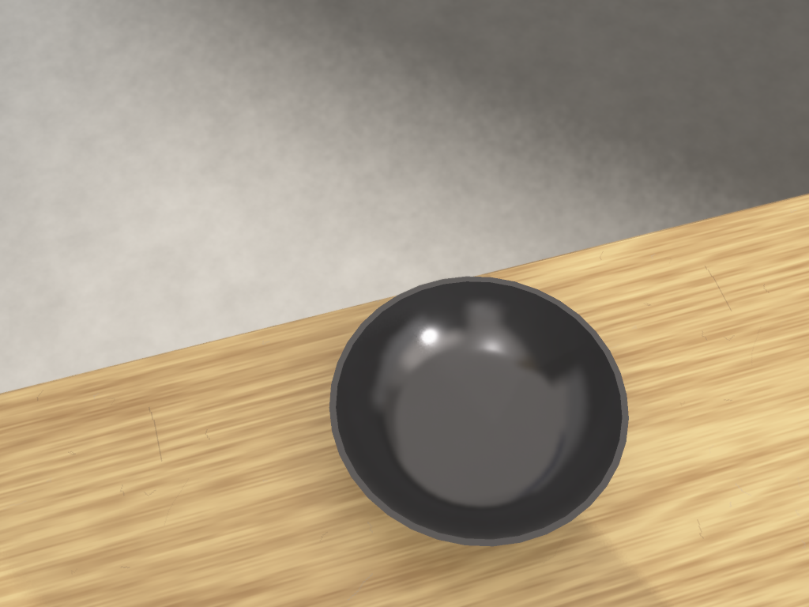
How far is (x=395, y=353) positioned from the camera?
512 mm

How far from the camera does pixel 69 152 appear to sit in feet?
5.91

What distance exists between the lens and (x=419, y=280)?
1.67 meters

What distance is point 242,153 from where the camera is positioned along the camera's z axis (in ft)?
5.92

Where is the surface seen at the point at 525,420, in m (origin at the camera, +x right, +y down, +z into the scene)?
(0.058, 0.057, 0.507)

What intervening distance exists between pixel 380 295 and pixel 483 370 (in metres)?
1.14

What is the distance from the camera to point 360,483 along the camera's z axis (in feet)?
1.49

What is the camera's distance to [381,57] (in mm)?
1926

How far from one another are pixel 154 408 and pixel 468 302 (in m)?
0.16

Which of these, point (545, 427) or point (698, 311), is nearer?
point (545, 427)

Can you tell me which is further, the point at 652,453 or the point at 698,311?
the point at 698,311

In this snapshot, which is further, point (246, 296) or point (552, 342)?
point (246, 296)

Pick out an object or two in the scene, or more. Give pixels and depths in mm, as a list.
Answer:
- bowl [479,411]: 509 mm

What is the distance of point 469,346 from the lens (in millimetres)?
522

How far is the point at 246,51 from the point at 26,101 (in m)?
0.40

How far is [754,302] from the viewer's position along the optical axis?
54.8cm

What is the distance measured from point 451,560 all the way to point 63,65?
1.67 meters

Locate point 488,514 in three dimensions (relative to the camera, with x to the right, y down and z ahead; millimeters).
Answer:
(38, 96, 477)
